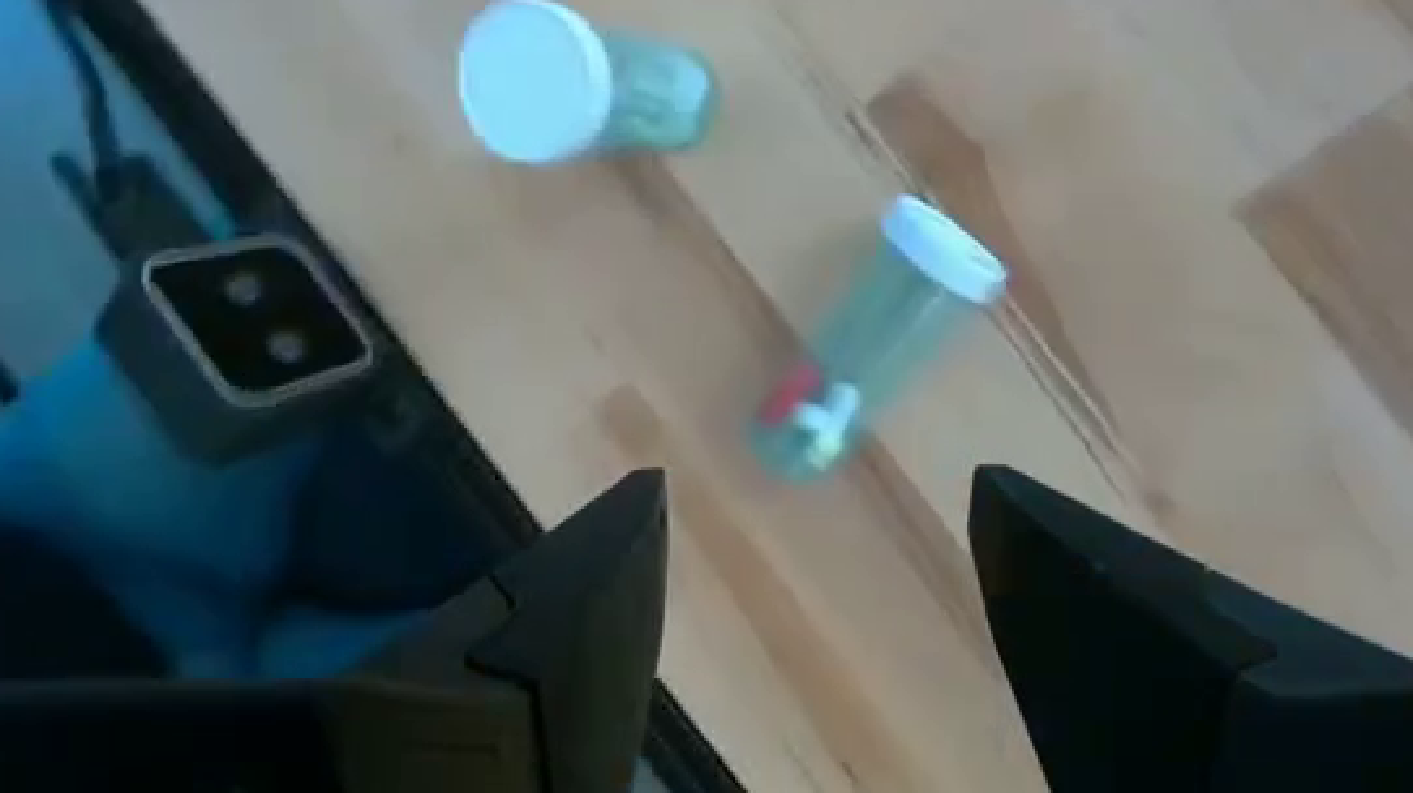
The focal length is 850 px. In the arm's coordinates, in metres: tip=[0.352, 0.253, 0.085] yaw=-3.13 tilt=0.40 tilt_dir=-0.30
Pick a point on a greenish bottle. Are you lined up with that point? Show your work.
Greenish bottle: pixel (872, 335)
Where the gripper would land: (944, 352)
Offset right in the image ≈ -0.014 m
Offset up in the image ≈ 0.005 m
Image right, in the arm's axes = (cos(yaw), sin(yaw)) = (cos(-3.13), sin(-3.13)) = (-1.000, -0.012)
Image up, in the arm's axes = (-sin(yaw), cos(yaw)) = (0.012, -1.000)
Move = offset right × image right + offset up × image up = -0.014 × (-1.000, -0.012) + 0.005 × (0.012, -1.000) = (0.014, -0.005) m
New position = tip + move = (0.352, 0.253) + (0.014, -0.005) = (0.366, 0.248) m
Distance to move = √(0.014² + (-0.005)²) = 0.015 m
Lined up (within 0.02 m)? 0.015 < 0.02, so yes
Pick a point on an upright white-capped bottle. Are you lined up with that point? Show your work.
Upright white-capped bottle: pixel (574, 84)
Where the gripper would land: (944, 352)
Offset right in the image ≈ -0.053 m
Offset up in the image ≈ 0.055 m
Image right, in the arm's axes = (cos(yaw), sin(yaw)) = (cos(-3.13), sin(-3.13)) = (-1.000, -0.012)
Image up, in the arm's axes = (-sin(yaw), cos(yaw)) = (0.012, -1.000)
Move = offset right × image right + offset up × image up = -0.053 × (-1.000, -0.012) + 0.055 × (0.012, -1.000) = (0.054, -0.054) m
New position = tip + move = (0.352, 0.253) + (0.054, -0.054) = (0.406, 0.199) m
Distance to move = √(0.054² + (-0.054)²) = 0.076 m
Lined up (within 0.02 m)? 0.076 ≥ 0.02, so no
